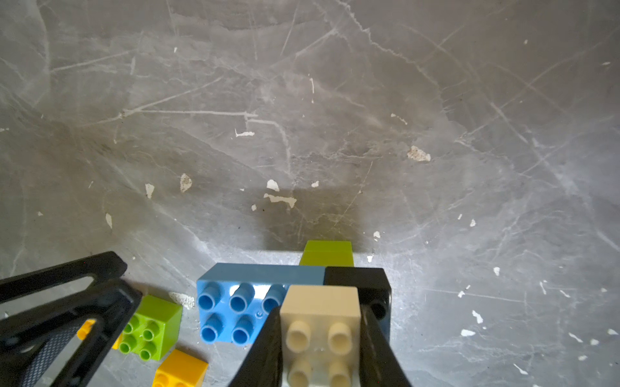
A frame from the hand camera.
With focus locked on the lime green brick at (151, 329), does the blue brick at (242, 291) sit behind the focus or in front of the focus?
In front of the focus.

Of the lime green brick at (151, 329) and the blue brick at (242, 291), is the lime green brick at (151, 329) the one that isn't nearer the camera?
Yes.

